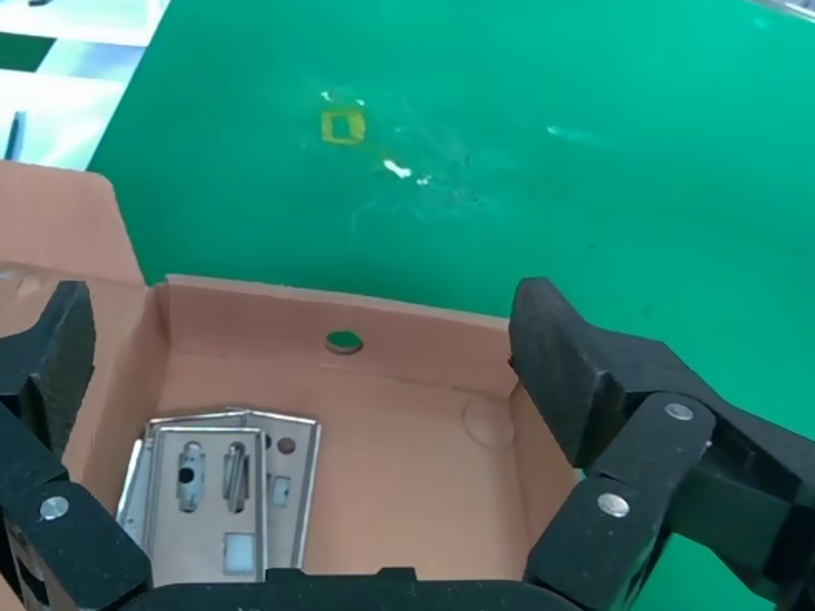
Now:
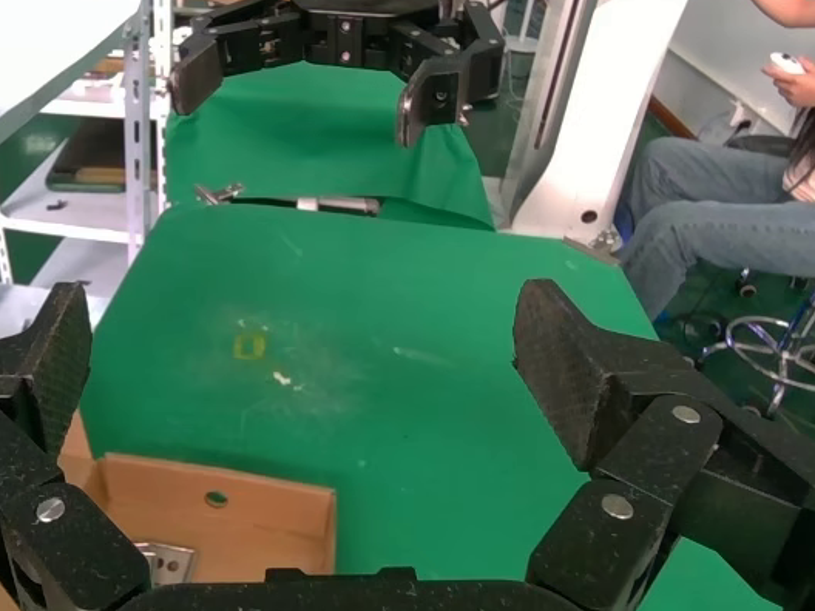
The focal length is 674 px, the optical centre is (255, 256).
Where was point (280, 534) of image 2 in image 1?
[442, 391]
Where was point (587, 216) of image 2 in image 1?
hidden
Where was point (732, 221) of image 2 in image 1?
out of view
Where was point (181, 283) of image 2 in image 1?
[232, 45]
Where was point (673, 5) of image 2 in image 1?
out of view
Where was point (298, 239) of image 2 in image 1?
out of view
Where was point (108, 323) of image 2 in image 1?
[136, 98]
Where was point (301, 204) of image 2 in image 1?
out of view
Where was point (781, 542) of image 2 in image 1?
on the gripper
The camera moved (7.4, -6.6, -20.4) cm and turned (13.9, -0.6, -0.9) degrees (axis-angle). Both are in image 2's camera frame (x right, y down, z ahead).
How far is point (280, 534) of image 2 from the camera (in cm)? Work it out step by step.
Match in image 1: (442, 391)
Lens distortion: small
With the camera's turn undone = (442, 391) rotated by (-13.9, 0.6, 0.9) degrees = (462, 578)
Shift in x = 462 - 280 = 182 px
Pixels from centre = 462 - 255 = 207 px
Depth = (focal length * move right - pixels from centre * move ahead) / shift = (674 * 7.4 - 207 * (-20.4)) / 182 = (4987.6 - (-4222.8)) / 182 = 9210.4 / 182 = 50.6 cm
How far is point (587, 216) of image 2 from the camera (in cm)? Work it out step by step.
Match in image 1: hidden, so can't triangulate
Depth: about 191.3 cm
